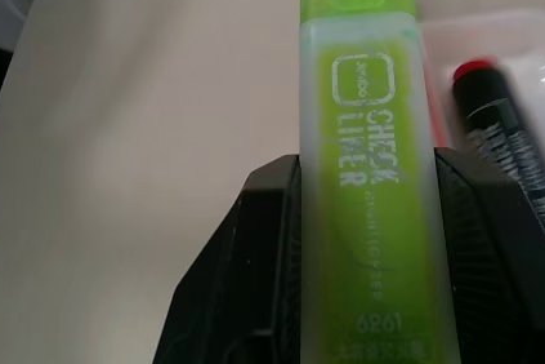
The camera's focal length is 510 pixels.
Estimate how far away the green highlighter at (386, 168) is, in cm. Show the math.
Actual span ≈ 2.3 cm
Endpoints: (304, 168), (434, 168)
Span in the image = 434 − 304 = 130 px
Distance from the camera = focal length × actual span ÷ span in the image = 510 × 2.3 ÷ 130 = 9.0 cm
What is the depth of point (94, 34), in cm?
22.4
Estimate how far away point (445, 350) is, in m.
0.075
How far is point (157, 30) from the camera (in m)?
0.220
